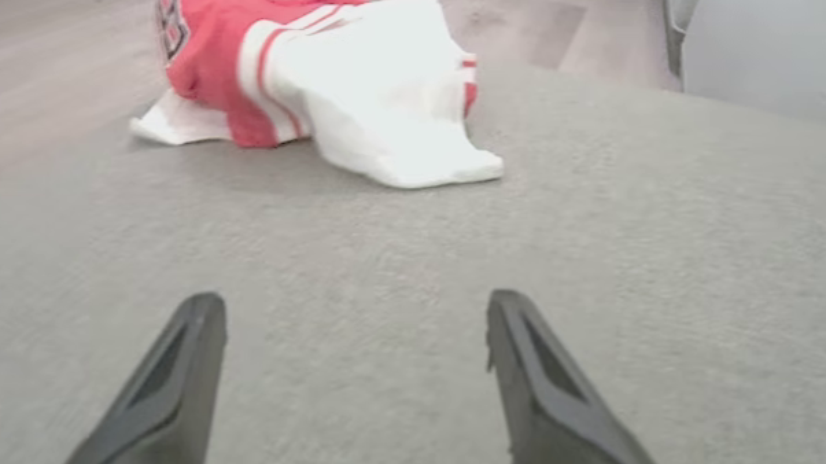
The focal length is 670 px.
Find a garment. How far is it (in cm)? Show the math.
Position in the image: (336, 69)
Endpoints: (169, 77), (473, 93)
Size in the image = √((473 − 169)² + (93 − 77)²) = 304 px
True size ≈ 15.1 cm
Depth = focal length × true size ÷ size in the image = 670 × 15.1 ÷ 304 = 33.3 cm
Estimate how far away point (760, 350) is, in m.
0.224
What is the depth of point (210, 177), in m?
0.301
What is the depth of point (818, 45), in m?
0.745
